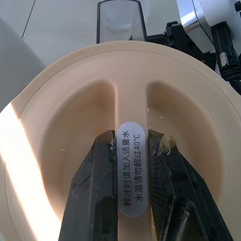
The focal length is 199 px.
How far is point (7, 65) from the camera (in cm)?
15.7
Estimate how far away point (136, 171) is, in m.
0.085
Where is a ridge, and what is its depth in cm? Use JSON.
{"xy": [129, 106], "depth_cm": 9.8}
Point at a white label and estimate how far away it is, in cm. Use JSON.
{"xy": [131, 166], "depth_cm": 8.6}
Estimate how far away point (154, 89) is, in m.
0.109
